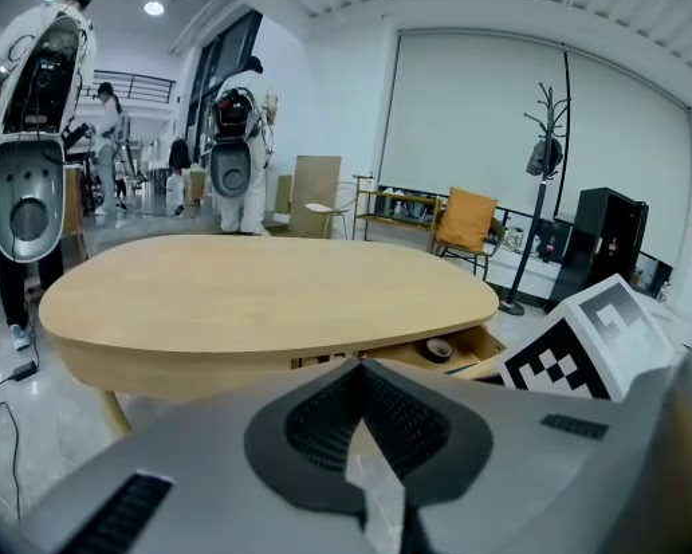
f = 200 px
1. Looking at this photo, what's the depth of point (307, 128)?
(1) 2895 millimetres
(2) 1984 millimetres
2
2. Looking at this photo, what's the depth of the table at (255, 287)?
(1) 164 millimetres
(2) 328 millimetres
2
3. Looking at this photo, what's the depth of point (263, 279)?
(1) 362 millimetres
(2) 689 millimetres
1
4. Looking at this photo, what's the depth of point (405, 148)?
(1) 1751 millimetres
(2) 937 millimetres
1
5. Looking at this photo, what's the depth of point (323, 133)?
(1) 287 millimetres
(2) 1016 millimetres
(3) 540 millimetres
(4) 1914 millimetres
4
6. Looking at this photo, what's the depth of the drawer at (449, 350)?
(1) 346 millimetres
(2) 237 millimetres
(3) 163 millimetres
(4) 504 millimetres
1
